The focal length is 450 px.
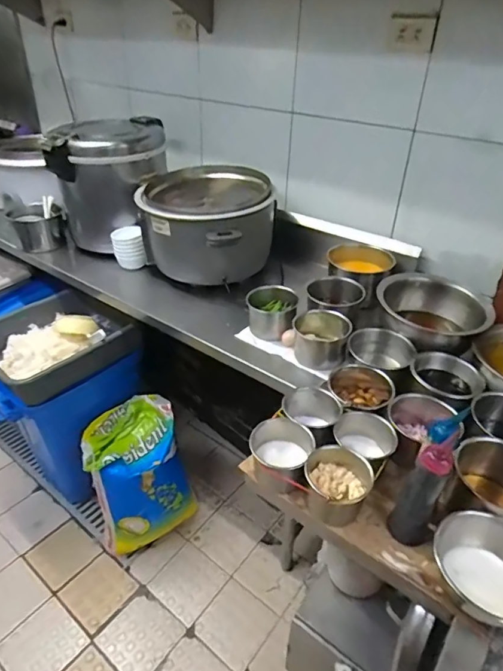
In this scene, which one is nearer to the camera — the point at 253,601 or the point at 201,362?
the point at 253,601

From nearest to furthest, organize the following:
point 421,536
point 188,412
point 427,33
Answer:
point 421,536
point 427,33
point 188,412

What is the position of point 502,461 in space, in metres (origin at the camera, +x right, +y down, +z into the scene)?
(0.464, 0.232, 0.832)

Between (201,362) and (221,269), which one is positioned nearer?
(221,269)

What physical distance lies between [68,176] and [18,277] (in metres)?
0.596

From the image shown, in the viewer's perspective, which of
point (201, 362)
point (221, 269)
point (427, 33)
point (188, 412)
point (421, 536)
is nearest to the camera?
point (421, 536)

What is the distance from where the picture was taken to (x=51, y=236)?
5.298 ft

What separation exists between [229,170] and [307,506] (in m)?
1.082

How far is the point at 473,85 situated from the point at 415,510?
0.964m

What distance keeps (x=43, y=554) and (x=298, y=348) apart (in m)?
1.174

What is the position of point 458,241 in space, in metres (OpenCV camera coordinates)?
(0.574, -0.260, 1.246)

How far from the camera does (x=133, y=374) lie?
65.41 inches

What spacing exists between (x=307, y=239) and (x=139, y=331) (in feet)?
2.253

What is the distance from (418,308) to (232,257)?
1.818 ft

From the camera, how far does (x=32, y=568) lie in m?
1.497

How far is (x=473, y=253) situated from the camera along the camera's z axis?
4.056ft

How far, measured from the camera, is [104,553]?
5.049ft

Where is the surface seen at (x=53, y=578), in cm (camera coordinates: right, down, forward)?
(-64.8, 79.3, 147.5)

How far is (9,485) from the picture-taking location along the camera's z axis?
1752mm

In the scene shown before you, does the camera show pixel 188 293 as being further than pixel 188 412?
No

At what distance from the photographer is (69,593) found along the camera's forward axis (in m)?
1.448

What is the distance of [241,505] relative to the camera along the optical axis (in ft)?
5.513

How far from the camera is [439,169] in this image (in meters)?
1.190
